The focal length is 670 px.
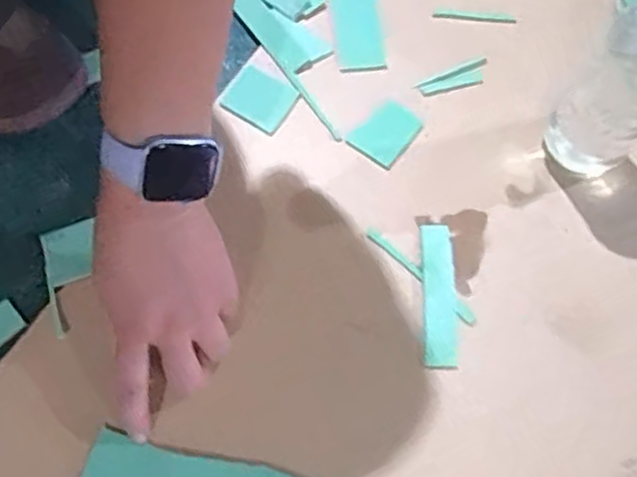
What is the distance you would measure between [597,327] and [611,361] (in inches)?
0.95

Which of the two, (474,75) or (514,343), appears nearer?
(514,343)

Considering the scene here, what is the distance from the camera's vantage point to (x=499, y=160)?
19.55 inches

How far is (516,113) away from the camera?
0.506 m

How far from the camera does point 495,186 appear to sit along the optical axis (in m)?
0.489

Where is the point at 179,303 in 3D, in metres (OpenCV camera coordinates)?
(-0.080, 0.037, 0.382)

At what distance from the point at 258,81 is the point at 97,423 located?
10.53 inches

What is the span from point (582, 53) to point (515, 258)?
0.181 metres

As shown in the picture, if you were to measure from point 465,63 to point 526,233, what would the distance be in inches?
5.72

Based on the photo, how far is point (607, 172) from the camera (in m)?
0.499

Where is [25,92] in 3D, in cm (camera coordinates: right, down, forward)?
(-21.3, -10.6, 48.5)

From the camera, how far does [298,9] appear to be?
52.9cm

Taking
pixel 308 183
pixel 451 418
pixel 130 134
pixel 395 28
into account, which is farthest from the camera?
pixel 395 28

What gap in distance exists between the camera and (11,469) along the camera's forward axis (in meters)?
0.409

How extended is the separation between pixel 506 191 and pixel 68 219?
0.315 meters

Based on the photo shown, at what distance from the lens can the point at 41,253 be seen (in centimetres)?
45.7

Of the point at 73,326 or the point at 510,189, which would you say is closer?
the point at 73,326

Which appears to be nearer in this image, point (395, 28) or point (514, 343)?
point (514, 343)

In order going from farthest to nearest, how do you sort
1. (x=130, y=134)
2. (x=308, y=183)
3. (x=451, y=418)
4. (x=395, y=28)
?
(x=395, y=28), (x=308, y=183), (x=451, y=418), (x=130, y=134)

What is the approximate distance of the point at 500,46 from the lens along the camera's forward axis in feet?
1.743

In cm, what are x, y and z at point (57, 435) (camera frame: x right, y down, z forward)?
(-16.3, 12.3, 41.7)

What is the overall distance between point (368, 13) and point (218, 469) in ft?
1.187

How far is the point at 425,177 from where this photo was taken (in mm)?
489
